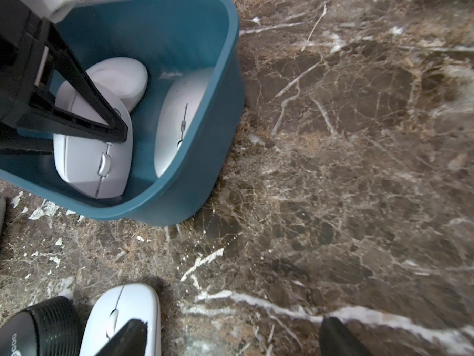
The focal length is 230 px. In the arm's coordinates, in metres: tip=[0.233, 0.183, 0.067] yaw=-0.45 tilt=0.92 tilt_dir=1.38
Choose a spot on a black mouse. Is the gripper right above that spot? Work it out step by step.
Black mouse: pixel (30, 354)
Where the gripper would land: (259, 325)
Offset right in the picture: about -0.150 m
Offset up in the picture: about -0.019 m
Picture right, in the arm's axes = (cos(yaw), sin(yaw)) = (cos(-0.45), sin(-0.45)) = (0.900, -0.435)
Picture up, in the arm's axes = (-sin(yaw), cos(yaw)) = (0.435, 0.900)
Move = offset right * picture right + offset up * picture up = -0.150 * (0.900, -0.435) + (-0.019) * (0.435, 0.900) = (-0.143, 0.048) m
New position = tip + move = (0.233, 0.183) + (-0.143, 0.048) = (0.090, 0.231) m
Distance to move = sqrt((-0.143)^2 + 0.048^2) = 0.151 m
Lined up (within 0.02 m)? 0.151 >= 0.02, so no
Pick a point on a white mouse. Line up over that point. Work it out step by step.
White mouse: pixel (92, 164)
Where the gripper would land: (259, 325)
Offset right in the picture: about -0.114 m
Offset up in the picture: about 0.101 m
Picture right, in the arm's axes = (cos(yaw), sin(yaw)) = (cos(-0.45), sin(-0.45)) = (0.900, -0.435)
Picture up, in the arm's axes = (-sin(yaw), cos(yaw)) = (0.435, 0.900)
Move = offset right * picture right + offset up * picture up = -0.114 * (0.900, -0.435) + 0.101 * (0.435, 0.900) = (-0.059, 0.140) m
New position = tip + move = (0.233, 0.183) + (-0.059, 0.140) = (0.174, 0.323) m
Distance to move = sqrt((-0.059)^2 + 0.140^2) = 0.152 m
Lined up already (within 0.02 m)? 0.152 >= 0.02, so no
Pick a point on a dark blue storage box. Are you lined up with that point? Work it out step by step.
Dark blue storage box: pixel (177, 32)
Where the gripper would land: (259, 325)
Offset right in the picture: about -0.051 m
Offset up in the picture: about 0.209 m
Picture right, in the arm's axes = (cos(yaw), sin(yaw)) = (cos(-0.45), sin(-0.45)) = (0.900, -0.435)
Picture up, in the arm's axes = (-sin(yaw), cos(yaw)) = (0.435, 0.900)
Move = offset right * picture right + offset up * picture up = -0.051 * (0.900, -0.435) + 0.209 * (0.435, 0.900) = (0.045, 0.210) m
New position = tip + move = (0.233, 0.183) + (0.045, 0.210) = (0.278, 0.393) m
Distance to move = sqrt(0.045^2 + 0.210^2) = 0.215 m
Lined up (within 0.02 m)? 0.215 >= 0.02, so no
